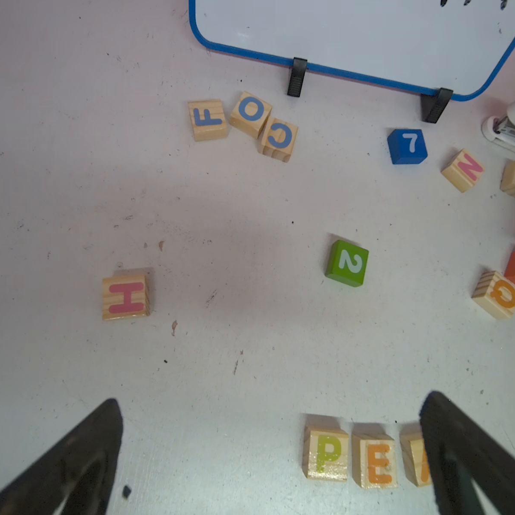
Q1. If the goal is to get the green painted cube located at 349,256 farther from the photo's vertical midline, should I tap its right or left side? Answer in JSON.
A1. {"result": "left"}

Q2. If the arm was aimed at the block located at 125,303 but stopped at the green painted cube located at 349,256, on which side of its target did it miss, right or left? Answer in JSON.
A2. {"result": "right"}

